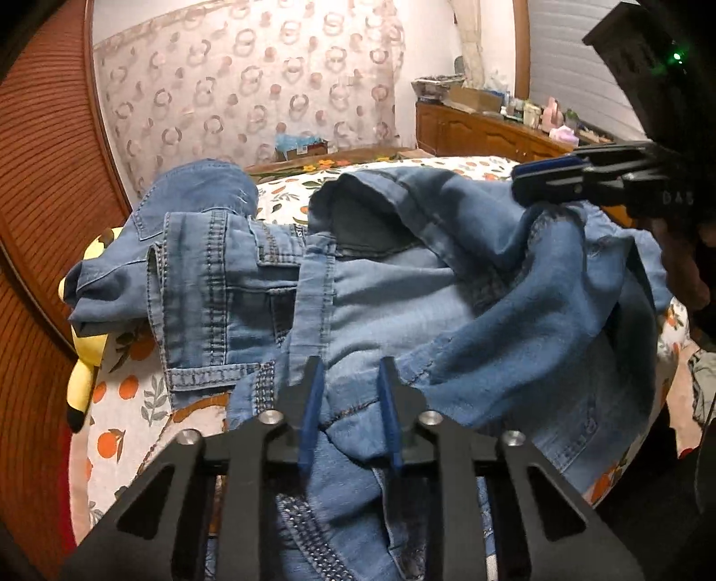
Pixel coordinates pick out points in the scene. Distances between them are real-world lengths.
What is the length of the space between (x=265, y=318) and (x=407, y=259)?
0.089m

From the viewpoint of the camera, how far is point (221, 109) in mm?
1440

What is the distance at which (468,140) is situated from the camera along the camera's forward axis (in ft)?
5.129

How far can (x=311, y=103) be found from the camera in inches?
65.10

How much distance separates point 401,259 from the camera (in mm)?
155

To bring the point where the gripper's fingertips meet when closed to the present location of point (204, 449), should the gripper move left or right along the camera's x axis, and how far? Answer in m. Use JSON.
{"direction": "left", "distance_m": 0.040}

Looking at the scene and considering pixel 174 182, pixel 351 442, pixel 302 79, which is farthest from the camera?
pixel 302 79

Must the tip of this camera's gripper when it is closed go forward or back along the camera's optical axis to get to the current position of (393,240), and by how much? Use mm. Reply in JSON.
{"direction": "forward", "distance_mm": 28}

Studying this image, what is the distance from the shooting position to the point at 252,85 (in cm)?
140.9

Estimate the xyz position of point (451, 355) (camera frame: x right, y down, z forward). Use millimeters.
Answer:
(44, 24, 112)

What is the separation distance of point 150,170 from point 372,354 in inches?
88.63

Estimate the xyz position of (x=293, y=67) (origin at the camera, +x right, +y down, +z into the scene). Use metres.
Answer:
(-0.405, -1.666, 1.418)

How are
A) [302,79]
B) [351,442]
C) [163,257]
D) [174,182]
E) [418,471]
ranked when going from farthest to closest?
1. [302,79]
2. [174,182]
3. [163,257]
4. [351,442]
5. [418,471]

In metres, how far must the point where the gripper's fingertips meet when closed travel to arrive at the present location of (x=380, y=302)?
0.038

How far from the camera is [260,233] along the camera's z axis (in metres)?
0.158

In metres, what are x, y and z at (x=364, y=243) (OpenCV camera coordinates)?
(0.008, -0.032, 0.155)

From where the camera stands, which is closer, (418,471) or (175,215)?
(418,471)

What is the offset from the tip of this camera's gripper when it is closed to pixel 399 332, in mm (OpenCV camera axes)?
(24, -20, -1)

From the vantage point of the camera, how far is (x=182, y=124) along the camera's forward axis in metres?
1.385

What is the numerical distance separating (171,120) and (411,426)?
7.256ft

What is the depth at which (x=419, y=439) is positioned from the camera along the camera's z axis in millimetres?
68

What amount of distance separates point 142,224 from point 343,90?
81.77 inches

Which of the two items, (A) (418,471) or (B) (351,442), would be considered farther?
(B) (351,442)

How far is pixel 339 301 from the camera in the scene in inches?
5.36

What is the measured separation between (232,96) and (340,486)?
2156 millimetres

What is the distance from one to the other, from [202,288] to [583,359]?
7.57 inches
